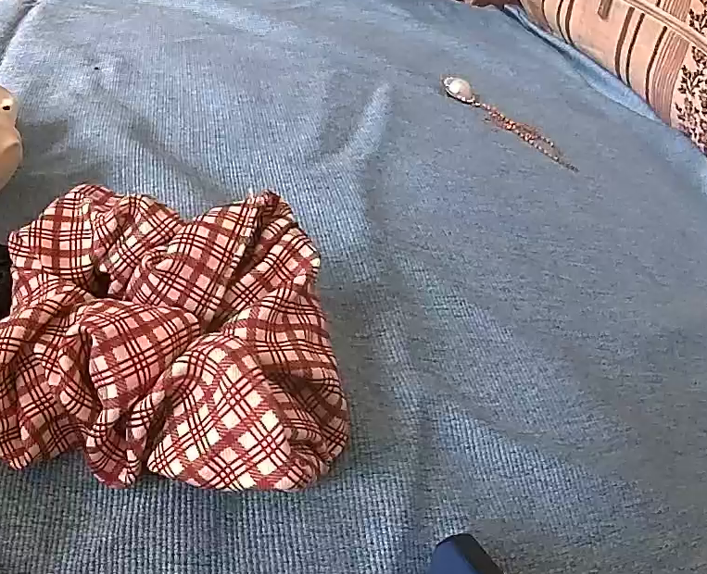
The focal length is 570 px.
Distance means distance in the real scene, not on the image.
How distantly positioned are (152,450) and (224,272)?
0.040 metres

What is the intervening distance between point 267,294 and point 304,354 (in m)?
0.015

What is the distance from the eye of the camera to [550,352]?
0.563ft

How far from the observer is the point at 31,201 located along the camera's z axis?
16.4 centimetres

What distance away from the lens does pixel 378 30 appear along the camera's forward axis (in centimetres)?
36.7

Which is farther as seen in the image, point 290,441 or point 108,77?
point 108,77

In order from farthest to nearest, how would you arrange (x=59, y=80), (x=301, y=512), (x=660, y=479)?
(x=59, y=80) → (x=660, y=479) → (x=301, y=512)

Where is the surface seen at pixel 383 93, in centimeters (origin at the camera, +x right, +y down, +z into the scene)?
(1.9, -9.8, 28.0)

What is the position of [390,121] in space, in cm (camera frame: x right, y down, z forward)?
(2.0, -7.6, 25.7)

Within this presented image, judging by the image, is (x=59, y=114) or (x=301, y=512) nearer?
(x=301, y=512)

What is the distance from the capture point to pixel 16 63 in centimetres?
24.0

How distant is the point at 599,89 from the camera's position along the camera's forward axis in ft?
1.392

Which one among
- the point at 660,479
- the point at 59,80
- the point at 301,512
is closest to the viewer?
the point at 301,512

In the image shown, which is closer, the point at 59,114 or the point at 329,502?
the point at 329,502

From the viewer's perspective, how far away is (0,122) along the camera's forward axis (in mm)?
146

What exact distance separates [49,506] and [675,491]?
0.170 m

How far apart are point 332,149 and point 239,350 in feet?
0.459

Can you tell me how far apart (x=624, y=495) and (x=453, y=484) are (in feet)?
0.184

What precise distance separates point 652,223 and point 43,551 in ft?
0.973

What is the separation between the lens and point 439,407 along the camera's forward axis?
0.471ft

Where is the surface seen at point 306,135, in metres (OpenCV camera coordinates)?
(-0.017, -0.062, 0.229)

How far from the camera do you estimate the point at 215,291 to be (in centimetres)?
11.7

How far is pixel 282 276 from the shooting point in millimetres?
126
